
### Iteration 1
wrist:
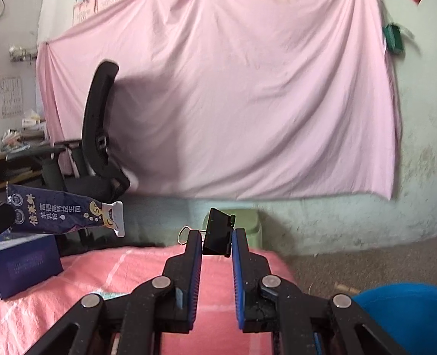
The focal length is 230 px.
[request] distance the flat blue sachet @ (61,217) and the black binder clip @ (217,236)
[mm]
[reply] 149 mm.
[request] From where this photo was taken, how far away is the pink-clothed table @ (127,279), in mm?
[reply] 290 mm.

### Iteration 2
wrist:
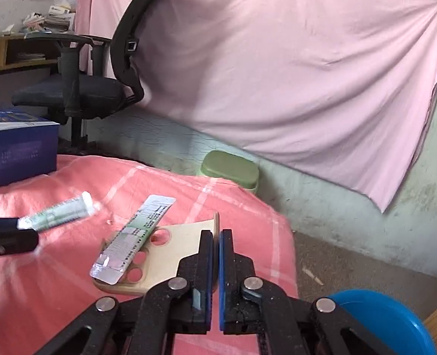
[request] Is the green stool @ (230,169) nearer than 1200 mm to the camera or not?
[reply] Yep.
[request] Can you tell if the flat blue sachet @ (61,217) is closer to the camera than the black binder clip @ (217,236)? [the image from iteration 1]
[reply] Nope.
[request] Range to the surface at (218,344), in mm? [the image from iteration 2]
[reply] 134 mm.
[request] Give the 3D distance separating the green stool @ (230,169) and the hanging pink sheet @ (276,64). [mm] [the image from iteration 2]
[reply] 478 mm.
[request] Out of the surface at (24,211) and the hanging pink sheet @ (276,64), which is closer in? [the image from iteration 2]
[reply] The surface at (24,211).
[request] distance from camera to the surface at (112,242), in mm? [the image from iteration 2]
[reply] 129 mm.
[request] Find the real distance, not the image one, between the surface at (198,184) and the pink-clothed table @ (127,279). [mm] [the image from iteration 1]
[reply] 801 mm.
